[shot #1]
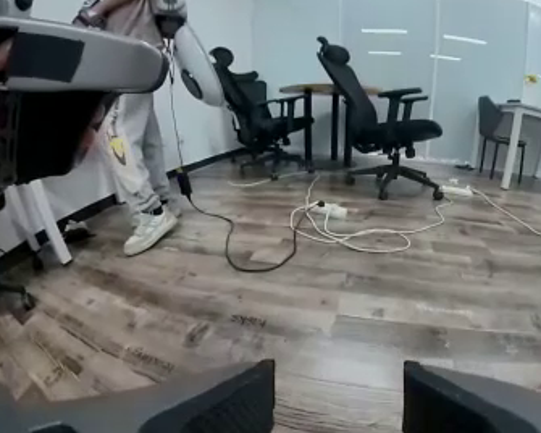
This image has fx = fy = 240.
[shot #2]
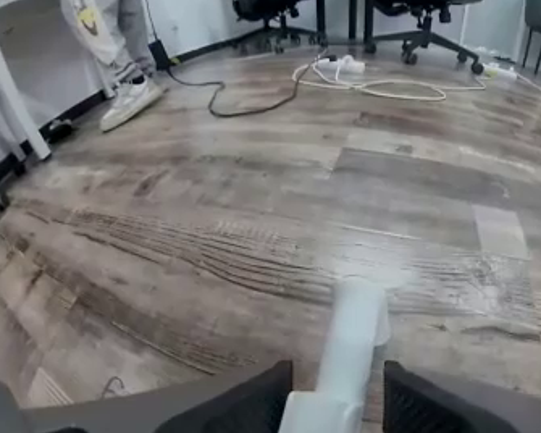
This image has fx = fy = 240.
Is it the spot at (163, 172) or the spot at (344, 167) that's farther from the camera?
The spot at (163, 172)
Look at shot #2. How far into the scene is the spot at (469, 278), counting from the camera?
~0.19 m
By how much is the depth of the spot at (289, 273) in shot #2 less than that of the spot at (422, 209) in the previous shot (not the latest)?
0.91 m
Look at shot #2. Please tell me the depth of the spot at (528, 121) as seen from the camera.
~0.45 m
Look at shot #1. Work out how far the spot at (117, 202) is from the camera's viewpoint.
~1.89 m
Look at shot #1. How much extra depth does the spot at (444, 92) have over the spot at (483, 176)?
~0.30 m
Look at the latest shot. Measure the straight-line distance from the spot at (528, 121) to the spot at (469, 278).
~0.70 m
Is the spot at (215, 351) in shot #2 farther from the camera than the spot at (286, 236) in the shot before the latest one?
No
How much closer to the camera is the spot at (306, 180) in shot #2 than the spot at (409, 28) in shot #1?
1.66 m
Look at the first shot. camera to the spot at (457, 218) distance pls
~1.02 m
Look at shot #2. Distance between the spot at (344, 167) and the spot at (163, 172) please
~0.35 m
